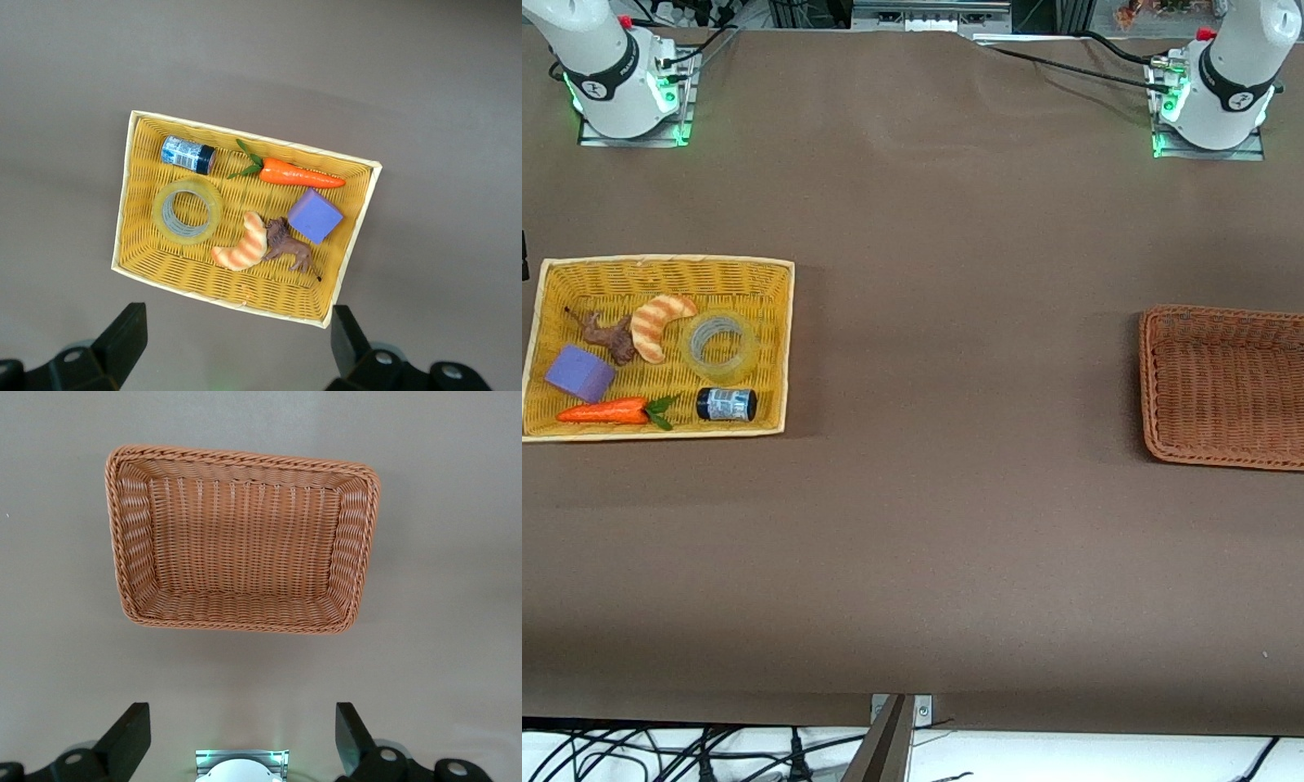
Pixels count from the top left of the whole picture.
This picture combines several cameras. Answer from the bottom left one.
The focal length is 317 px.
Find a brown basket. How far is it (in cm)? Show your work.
Pixel: (131, 538)
Edges: (110, 533), (369, 551)
Span in pixels = √((369 - 110)² + (551 - 533)²) = 260 px
Actual span ≈ 34.1 cm
Distance from the camera = focal length · actual span / span in pixels = 317 · 34.1 / 260 = 41.6 cm
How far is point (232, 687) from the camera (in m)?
0.587
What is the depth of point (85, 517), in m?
0.457
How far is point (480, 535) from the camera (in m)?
0.496
